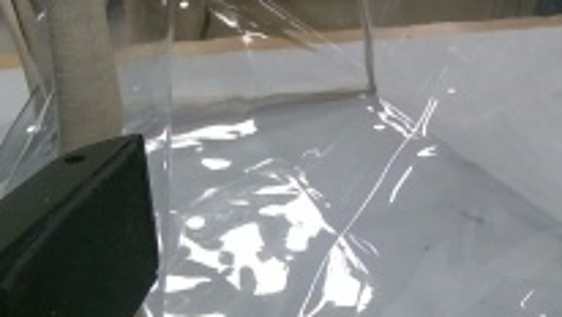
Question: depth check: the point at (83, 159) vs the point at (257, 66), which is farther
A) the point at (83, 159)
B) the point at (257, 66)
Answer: B) the point at (257, 66)

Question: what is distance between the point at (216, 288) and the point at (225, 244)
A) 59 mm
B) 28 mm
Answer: B) 28 mm

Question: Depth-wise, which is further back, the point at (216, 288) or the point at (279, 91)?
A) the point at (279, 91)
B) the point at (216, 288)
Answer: A) the point at (279, 91)

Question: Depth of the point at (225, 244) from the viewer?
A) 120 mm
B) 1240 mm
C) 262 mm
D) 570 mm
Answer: C) 262 mm

